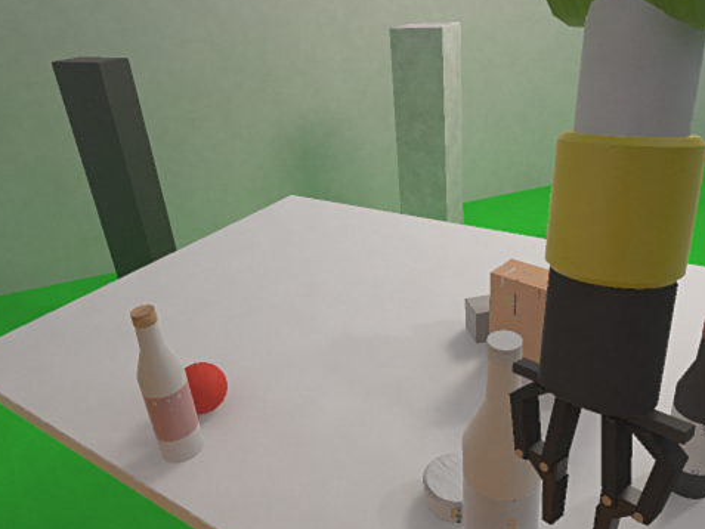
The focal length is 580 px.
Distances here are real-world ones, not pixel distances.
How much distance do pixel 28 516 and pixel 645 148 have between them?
2.016m

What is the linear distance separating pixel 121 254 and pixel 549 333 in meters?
2.491

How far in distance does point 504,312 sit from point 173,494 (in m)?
0.546

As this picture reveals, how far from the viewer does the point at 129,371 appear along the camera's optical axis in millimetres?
1043

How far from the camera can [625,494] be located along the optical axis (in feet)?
0.869

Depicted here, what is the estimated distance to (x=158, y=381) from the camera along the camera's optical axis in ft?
2.524

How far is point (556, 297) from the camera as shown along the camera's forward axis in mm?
255

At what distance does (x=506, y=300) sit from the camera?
0.911 m

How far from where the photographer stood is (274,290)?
126.1 cm

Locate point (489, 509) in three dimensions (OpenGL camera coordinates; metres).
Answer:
(0.129, -0.230, -0.542)

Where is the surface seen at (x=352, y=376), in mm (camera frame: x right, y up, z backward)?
(0, -185, -966)

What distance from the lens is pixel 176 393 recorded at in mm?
788

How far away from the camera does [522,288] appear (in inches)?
34.56

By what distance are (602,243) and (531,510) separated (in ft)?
1.338

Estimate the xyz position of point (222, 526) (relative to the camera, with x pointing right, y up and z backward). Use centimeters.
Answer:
(-15.9, -32.1, -72.5)

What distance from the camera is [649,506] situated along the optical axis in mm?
250
